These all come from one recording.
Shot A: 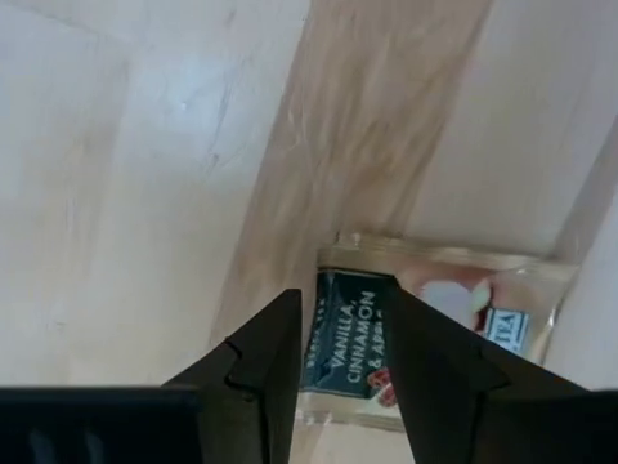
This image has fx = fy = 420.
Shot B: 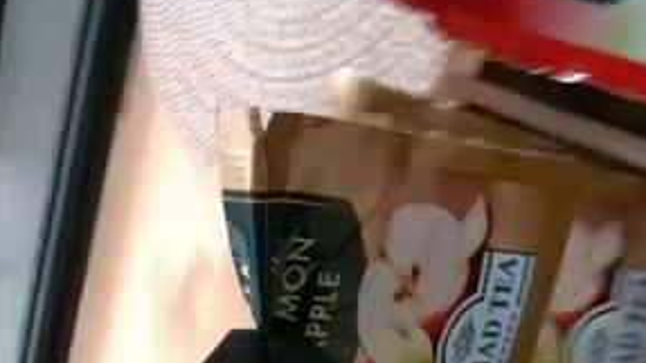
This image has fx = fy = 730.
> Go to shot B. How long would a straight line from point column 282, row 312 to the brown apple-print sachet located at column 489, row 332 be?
Measured in 3D, the distance from point column 282, row 312 to the brown apple-print sachet located at column 489, row 332 is 0.038 meters.
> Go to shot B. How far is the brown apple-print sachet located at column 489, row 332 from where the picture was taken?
The distance from the camera to the brown apple-print sachet located at column 489, row 332 comes out to 0.123 meters.
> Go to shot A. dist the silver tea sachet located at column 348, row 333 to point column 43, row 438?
The direct distance between the silver tea sachet located at column 348, row 333 and point column 43, row 438 works out to 0.101 meters.
